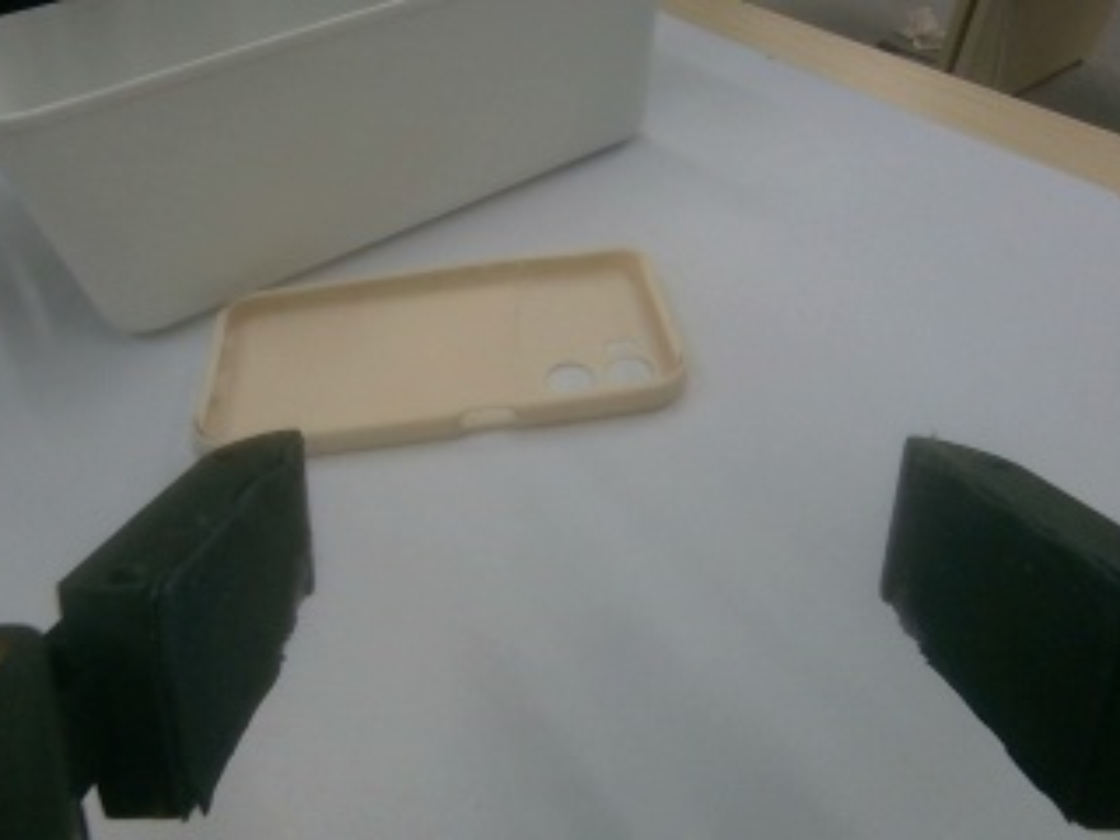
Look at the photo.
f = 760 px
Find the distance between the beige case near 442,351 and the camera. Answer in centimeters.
Around 28 cm.
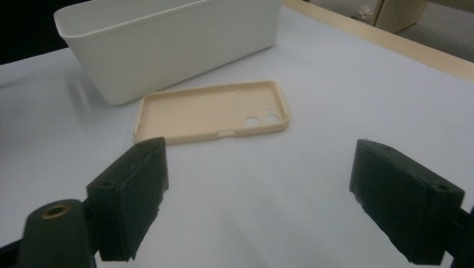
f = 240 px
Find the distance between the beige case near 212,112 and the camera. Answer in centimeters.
Around 28 cm.
